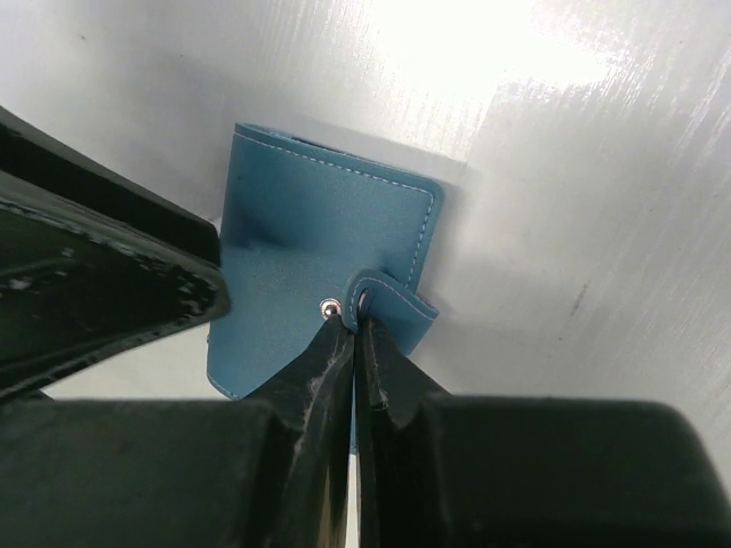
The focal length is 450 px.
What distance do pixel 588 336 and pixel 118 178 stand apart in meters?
0.15

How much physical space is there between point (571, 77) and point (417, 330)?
0.09 meters

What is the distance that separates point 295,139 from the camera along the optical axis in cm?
14.5

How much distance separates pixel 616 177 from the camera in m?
0.13

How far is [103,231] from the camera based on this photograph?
0.10 metres

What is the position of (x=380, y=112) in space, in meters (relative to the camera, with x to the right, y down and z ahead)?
(0.007, -0.051, 0.142)

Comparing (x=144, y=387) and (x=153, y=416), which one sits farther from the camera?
(x=144, y=387)

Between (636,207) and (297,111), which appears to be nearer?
(636,207)

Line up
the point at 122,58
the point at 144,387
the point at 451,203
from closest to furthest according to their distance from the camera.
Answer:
the point at 451,203 → the point at 122,58 → the point at 144,387

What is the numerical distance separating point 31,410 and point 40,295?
7.9cm

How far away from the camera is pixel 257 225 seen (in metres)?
0.15

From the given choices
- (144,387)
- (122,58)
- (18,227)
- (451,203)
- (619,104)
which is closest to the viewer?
(18,227)

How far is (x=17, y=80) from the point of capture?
18.7cm

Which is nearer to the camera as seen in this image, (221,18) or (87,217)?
(87,217)

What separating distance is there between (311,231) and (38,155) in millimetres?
78

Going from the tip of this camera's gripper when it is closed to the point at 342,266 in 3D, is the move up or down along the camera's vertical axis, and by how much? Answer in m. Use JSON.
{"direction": "up", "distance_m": 0.021}

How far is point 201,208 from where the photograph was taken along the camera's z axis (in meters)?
0.18

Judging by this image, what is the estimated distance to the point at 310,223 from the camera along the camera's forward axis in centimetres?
14.9

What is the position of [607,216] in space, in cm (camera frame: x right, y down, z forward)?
(7.3, -1.7, 13.0)

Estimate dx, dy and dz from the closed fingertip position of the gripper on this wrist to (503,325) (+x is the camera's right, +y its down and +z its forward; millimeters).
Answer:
(51, 0, 1)

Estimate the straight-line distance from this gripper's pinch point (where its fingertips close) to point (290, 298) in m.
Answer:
0.03

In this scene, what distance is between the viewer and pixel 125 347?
0.11 metres

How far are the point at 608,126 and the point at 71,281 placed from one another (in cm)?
14.2

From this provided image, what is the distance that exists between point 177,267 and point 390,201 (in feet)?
0.21

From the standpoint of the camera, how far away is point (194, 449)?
1.17 inches

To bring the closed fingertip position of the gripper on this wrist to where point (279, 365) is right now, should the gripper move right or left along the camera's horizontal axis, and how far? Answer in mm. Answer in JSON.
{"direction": "left", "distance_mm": 28}

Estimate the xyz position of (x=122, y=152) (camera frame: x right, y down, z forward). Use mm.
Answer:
(-97, -49, 180)
